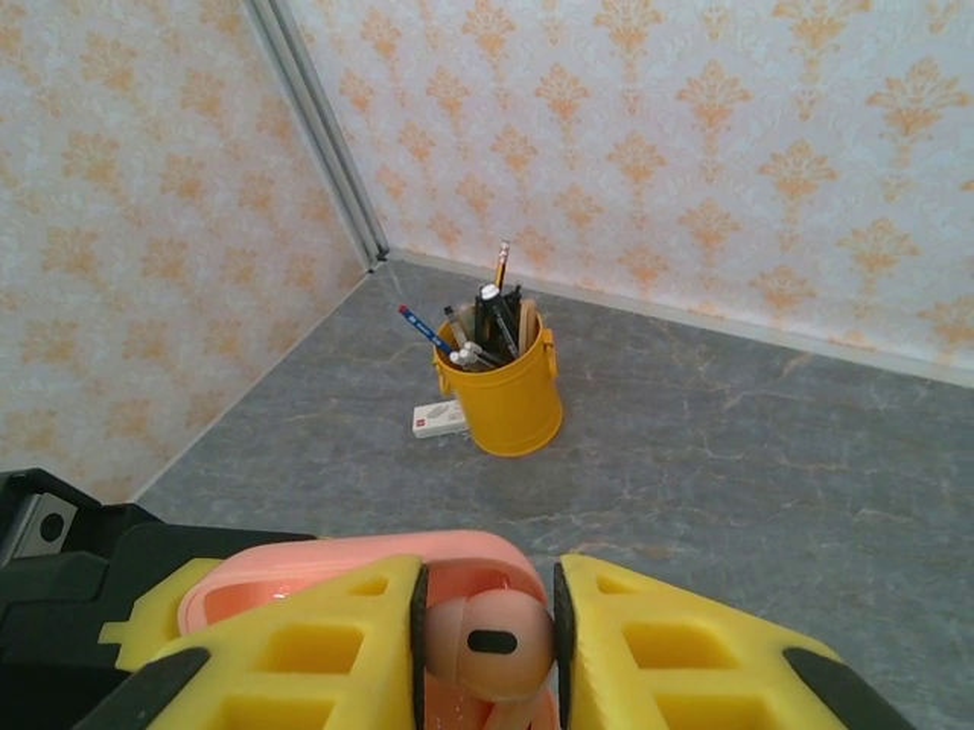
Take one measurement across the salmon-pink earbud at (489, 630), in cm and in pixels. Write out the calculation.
Actual size ≈ 1.6 cm
Endpoints: (489, 590), (489, 700)
Size in pixels = 700 − 590 = 110 px
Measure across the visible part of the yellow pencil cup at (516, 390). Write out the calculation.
Actual size ≈ 8.6 cm
Endpoints: (461, 406), (554, 379)
Size in pixels = √((554 − 461)² + (406 − 379)²) = 97 px
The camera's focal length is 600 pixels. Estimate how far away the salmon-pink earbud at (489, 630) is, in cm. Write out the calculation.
Depth = focal length × actual size / size in pixels = 600 × 1.6 / 110 = 8.7 cm
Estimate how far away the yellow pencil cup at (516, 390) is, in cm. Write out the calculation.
Depth = focal length × actual size / size in pixels = 600 × 8.6 / 97 = 53.2 cm
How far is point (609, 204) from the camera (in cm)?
62.5
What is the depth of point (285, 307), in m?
0.821
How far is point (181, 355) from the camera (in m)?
0.718
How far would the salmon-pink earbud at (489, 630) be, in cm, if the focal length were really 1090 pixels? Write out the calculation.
Depth = focal length × actual size / size in pixels = 1090 × 1.6 / 110 = 15.9 cm
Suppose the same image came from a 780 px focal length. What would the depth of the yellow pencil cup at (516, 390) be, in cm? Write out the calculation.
Depth = focal length × actual size / size in pixels = 780 × 8.6 / 97 = 69.2 cm
